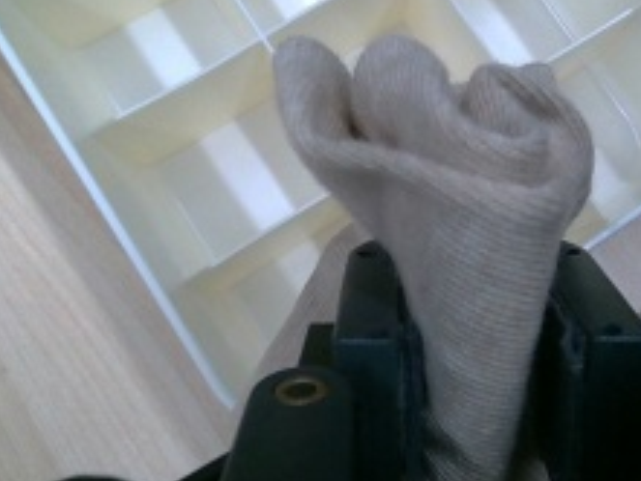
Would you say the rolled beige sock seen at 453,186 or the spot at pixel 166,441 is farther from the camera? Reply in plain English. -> Between the spot at pixel 166,441 and the rolled beige sock seen at 453,186, the one that lies farther from the camera is the spot at pixel 166,441.
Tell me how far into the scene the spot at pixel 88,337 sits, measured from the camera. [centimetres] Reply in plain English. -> The camera sees the spot at pixel 88,337 at a depth of 24.9 cm.
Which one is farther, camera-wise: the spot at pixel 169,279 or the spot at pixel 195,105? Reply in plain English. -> Ranking the spot at pixel 169,279 and the spot at pixel 195,105 by depth, the farther comes out as the spot at pixel 195,105.
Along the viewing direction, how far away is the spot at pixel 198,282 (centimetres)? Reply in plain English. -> The scene depth at the spot at pixel 198,282 is 21.1 cm.
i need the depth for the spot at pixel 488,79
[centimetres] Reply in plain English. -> The spot at pixel 488,79 has a depth from the camera of 8.1 cm.
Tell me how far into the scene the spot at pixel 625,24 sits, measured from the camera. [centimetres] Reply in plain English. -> The spot at pixel 625,24 appears at a camera distance of 22.3 cm.
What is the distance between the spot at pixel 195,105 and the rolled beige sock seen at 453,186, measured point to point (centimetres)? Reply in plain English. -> The estimated distance from the rolled beige sock seen at 453,186 to the spot at pixel 195,105 is 17.2 cm.
